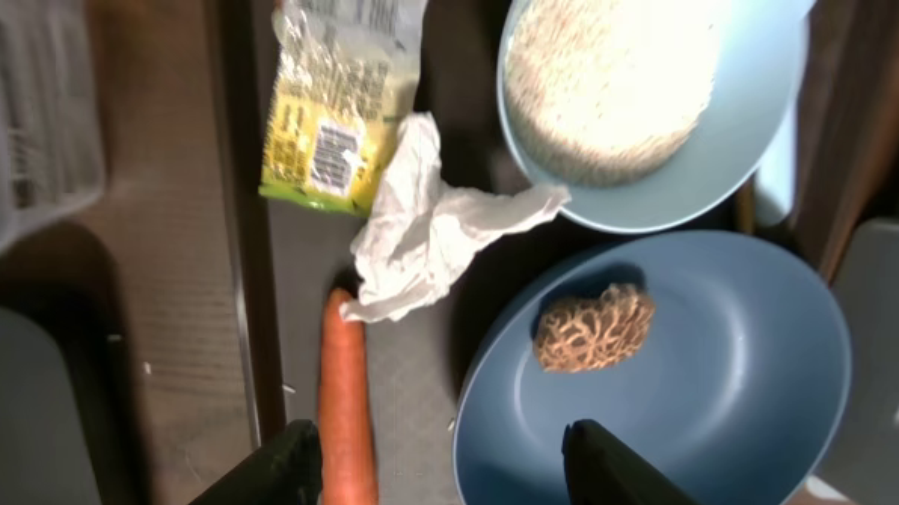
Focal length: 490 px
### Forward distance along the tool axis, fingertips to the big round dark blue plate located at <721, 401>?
Estimated 0.157 metres.

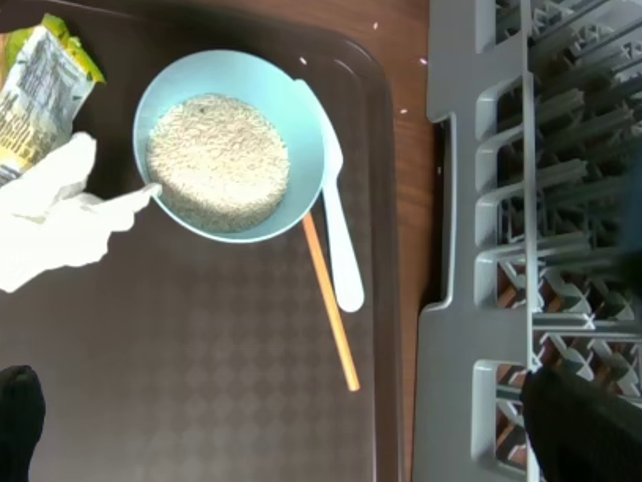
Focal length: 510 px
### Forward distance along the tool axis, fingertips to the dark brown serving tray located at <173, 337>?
Estimated 0.179 metres.

